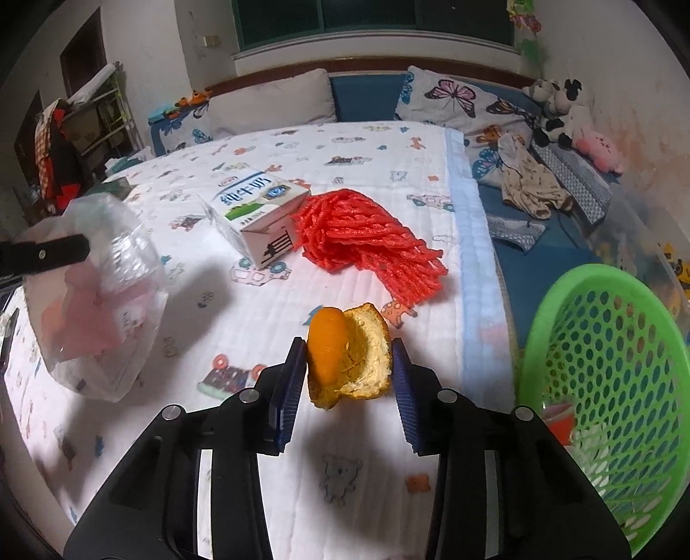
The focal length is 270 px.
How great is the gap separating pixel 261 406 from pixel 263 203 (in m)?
0.156

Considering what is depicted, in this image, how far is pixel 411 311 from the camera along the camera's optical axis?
0.164 metres

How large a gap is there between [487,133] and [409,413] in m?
1.100

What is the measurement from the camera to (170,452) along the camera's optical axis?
0.046 metres

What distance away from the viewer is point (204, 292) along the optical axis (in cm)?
19.2

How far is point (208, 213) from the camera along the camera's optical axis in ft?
0.748

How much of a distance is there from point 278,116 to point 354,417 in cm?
116.2

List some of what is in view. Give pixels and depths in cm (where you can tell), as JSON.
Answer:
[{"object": "green basket", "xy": [604, 345]}, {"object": "milk carton", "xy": [255, 211], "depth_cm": 18.2}]

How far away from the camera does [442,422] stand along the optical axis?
0.069 metres

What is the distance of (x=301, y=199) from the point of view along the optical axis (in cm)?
19.5

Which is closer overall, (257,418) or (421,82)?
(257,418)

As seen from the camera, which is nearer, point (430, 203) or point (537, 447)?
point (537, 447)

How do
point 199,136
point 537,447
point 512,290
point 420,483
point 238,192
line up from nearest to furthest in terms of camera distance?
1. point 537,447
2. point 420,483
3. point 238,192
4. point 512,290
5. point 199,136

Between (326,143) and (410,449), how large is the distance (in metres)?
0.407

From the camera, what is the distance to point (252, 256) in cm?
18.8

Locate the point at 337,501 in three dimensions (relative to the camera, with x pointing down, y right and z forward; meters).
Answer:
(0.107, -0.005, 0.094)

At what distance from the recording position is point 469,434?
5.8 cm

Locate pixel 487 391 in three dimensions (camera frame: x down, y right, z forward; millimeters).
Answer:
(62, 77, 122)
